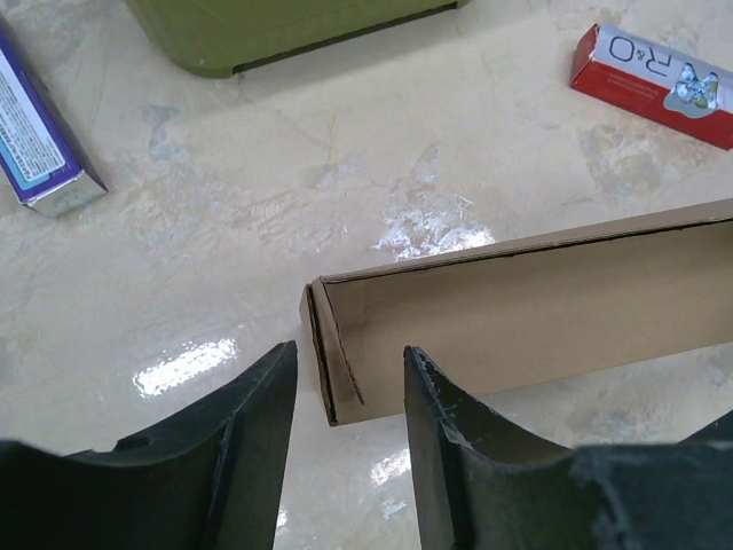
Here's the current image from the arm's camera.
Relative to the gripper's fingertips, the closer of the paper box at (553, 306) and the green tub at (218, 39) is the paper box.
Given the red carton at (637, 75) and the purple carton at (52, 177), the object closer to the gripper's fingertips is the purple carton.
